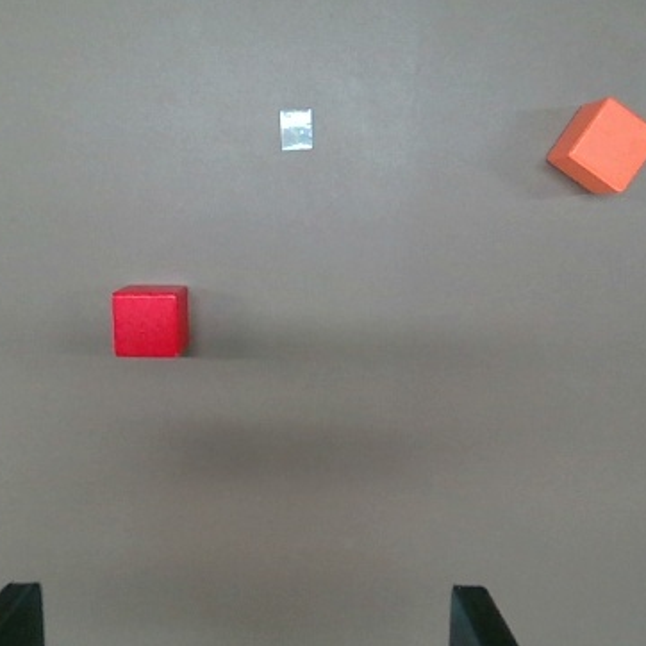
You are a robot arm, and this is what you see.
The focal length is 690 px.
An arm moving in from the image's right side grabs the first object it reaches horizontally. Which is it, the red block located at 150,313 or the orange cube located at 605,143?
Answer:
The orange cube
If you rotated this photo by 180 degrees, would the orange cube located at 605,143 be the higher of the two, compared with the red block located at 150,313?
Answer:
No
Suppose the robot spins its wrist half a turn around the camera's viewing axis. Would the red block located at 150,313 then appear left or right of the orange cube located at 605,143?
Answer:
Right
